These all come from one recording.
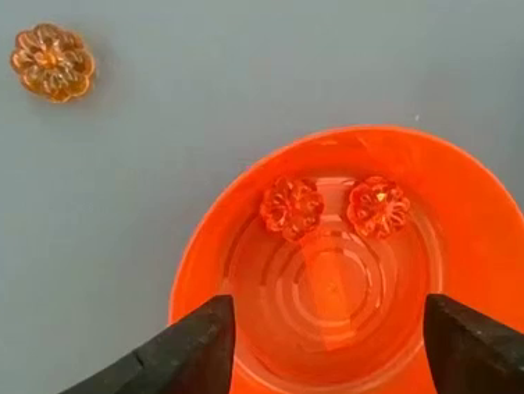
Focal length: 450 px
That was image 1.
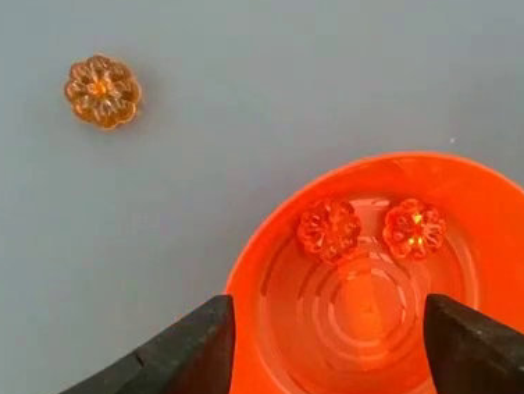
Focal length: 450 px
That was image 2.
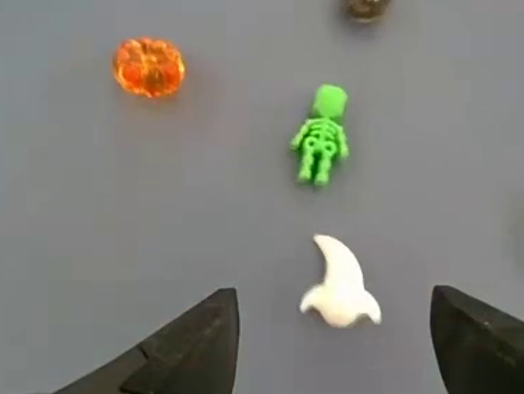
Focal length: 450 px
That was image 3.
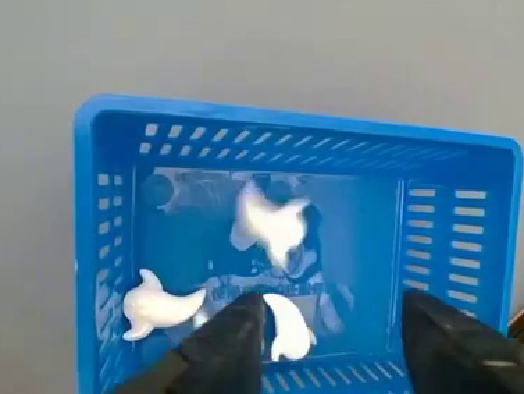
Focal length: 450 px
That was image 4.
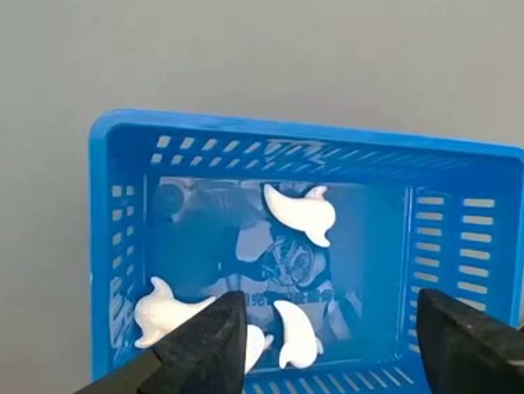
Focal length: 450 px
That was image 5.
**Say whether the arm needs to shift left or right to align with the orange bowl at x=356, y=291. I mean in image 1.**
right

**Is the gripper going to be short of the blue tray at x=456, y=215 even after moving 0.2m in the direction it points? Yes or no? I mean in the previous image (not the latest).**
No.

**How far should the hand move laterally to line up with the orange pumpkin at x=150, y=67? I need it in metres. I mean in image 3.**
0.056 left

